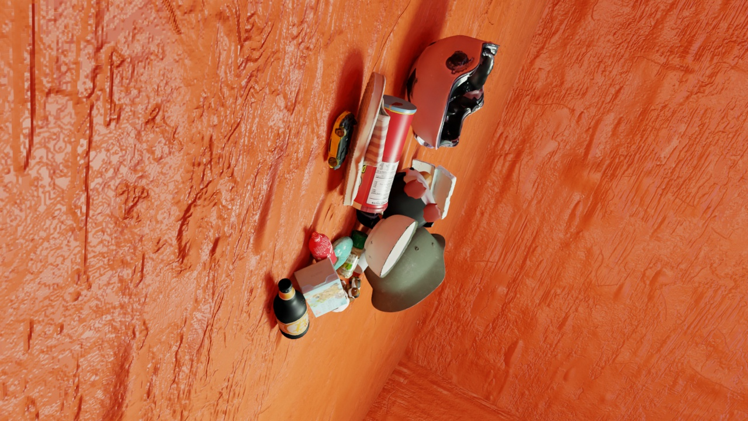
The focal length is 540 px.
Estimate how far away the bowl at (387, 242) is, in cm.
122.2
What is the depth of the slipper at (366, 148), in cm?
92.7
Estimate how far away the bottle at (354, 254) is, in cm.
124.3
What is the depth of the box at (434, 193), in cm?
154.4
